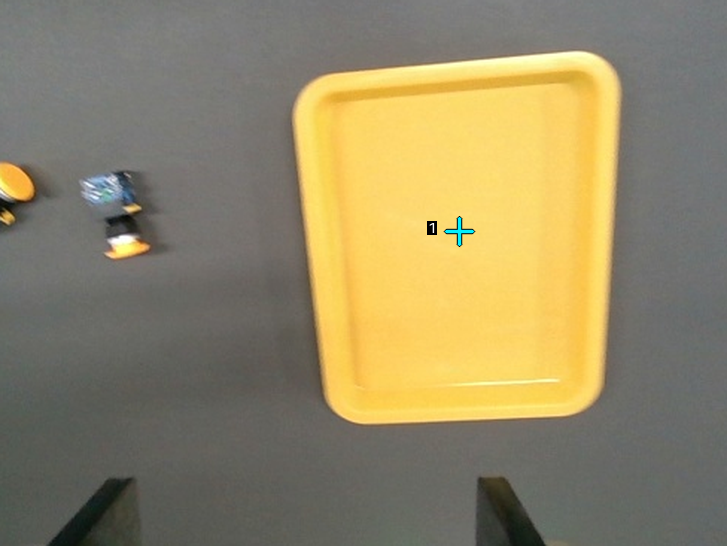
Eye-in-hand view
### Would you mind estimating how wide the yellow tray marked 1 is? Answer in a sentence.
The yellow tray marked 1 is roughly 26.7 centimetres across.

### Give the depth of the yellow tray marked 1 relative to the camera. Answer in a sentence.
The camera sees the yellow tray marked 1 at a depth of 53.5 centimetres.

